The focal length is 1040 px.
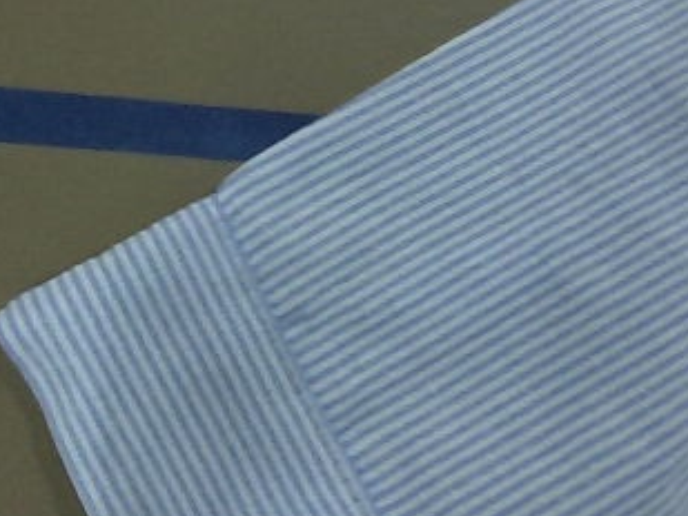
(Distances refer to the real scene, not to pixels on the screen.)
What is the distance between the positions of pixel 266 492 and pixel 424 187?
2.37 inches

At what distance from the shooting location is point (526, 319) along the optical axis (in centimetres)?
19.0

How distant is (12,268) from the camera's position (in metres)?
0.173

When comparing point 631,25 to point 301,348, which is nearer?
point 301,348

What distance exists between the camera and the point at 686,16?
207mm

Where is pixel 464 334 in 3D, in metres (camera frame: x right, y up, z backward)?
(0.021, -0.013, -0.188)

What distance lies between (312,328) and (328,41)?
0.053 metres

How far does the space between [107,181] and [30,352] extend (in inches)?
1.26

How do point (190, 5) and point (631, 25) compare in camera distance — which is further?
point (631, 25)

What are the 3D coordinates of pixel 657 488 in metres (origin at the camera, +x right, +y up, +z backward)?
(0.056, -0.041, -0.197)

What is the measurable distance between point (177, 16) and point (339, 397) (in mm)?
73

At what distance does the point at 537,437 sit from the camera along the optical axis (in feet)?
0.622

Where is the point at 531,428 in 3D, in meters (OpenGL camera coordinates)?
(0.032, -0.030, -0.190)

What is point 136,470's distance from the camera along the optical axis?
0.579 ft

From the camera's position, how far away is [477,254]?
0.189 meters

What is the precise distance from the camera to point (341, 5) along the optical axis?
190 millimetres

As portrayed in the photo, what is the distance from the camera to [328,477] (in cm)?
18.3

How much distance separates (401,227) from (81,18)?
0.068 meters

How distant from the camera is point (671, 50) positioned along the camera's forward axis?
0.674ft

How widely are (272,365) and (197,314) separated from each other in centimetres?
1.6
